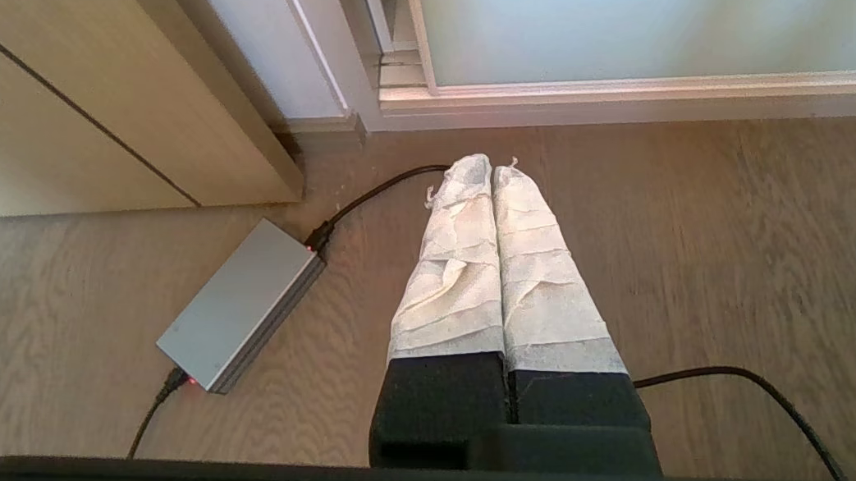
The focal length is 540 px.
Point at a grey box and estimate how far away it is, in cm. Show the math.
Pixel: (222, 329)
Endpoints: (187, 372), (297, 241)
Span in the image = √((297 - 187)² + (372 - 241)²) = 171 px
Actual span ≈ 20.4 cm
Distance from the camera = focal length × actual span / span in the image = 540 × 20.4 / 171 = 64.4 cm
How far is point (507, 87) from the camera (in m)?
0.77
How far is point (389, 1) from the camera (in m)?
0.79
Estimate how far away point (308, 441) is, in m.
0.65
